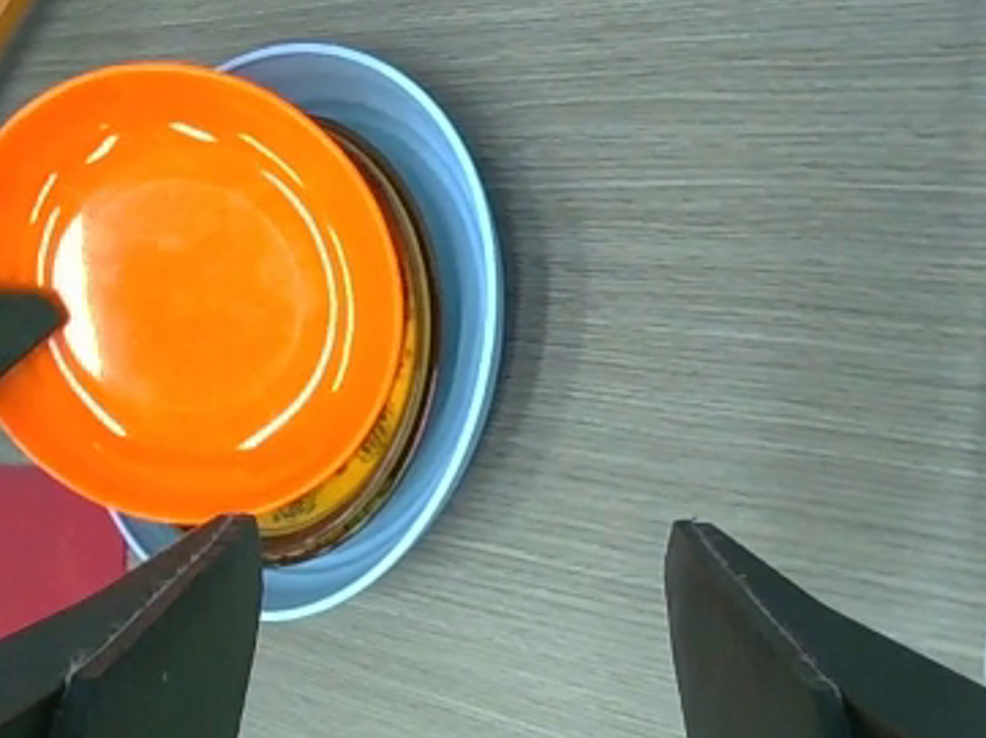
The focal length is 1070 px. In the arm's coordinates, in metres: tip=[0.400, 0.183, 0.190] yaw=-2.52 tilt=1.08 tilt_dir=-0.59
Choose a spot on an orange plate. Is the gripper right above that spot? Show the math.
Orange plate: pixel (211, 243)
Where the gripper would land: (810, 532)
Gap right in the picture ~ -0.174 m
Gap up in the picture ~ 0.092 m
Picture right, in the arm's axes = (cos(yaw), sin(yaw)) = (cos(-2.52), sin(-2.52)) = (-0.813, -0.582)
Picture up, in the arm's axes = (-sin(yaw), cos(yaw)) = (0.582, -0.813)
Move = gap right * picture right + gap up * picture up = -0.174 * (-0.813, -0.582) + 0.092 * (0.582, -0.813) = (0.195, 0.026) m
Goal = tip + move = (0.400, 0.183) + (0.195, 0.026) = (0.595, 0.209) m
Distance to move = sqrt(0.195**2 + 0.026**2) = 0.197 m
Lined up (within 0.02 m)? 0.197 >= 0.02, so no
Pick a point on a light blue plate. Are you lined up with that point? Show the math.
Light blue plate: pixel (344, 85)
Where the gripper would land: (810, 532)
Gap right in the picture ~ -0.143 m
Gap up in the picture ~ 0.148 m
Picture right, in the arm's axes = (cos(yaw), sin(yaw)) = (cos(-2.52), sin(-2.52)) = (-0.813, -0.582)
Picture up, in the arm's axes = (-sin(yaw), cos(yaw)) = (0.582, -0.813)
Move = gap right * picture right + gap up * picture up = -0.143 * (-0.813, -0.582) + 0.148 * (0.582, -0.813) = (0.202, -0.037) m
Goal = tip + move = (0.400, 0.183) + (0.202, -0.037) = (0.602, 0.146) m
Distance to move = sqrt(0.202**2 + (-0.037)**2) = 0.205 m
Lined up (within 0.02 m)? 0.205 >= 0.02, so no
